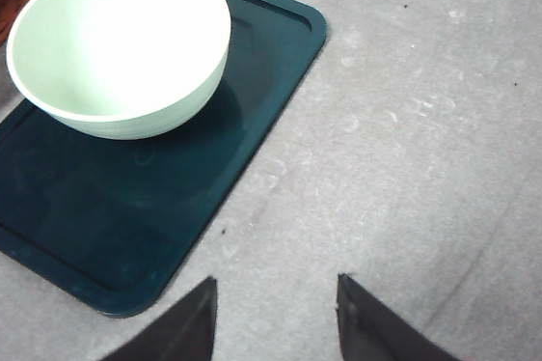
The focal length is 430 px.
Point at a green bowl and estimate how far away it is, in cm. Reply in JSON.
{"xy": [117, 46], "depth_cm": 31.4}
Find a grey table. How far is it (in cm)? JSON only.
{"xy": [441, 148], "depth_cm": 29.9}
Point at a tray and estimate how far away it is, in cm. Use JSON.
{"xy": [74, 225], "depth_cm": 27.0}
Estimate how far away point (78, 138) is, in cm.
29.9
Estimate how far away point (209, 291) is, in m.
0.115
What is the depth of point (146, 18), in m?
0.312
